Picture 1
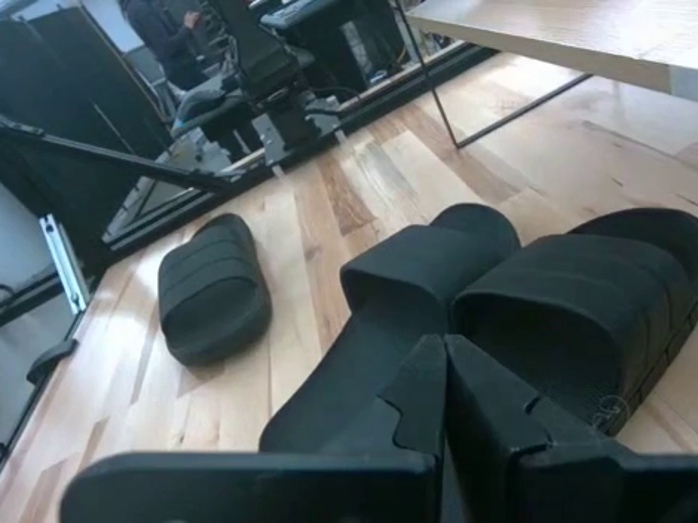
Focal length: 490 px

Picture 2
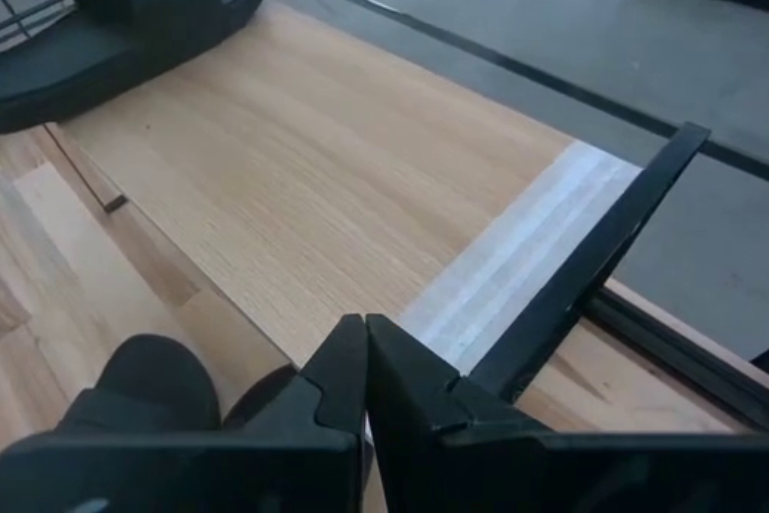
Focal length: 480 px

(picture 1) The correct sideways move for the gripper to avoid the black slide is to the right.
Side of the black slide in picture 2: left.
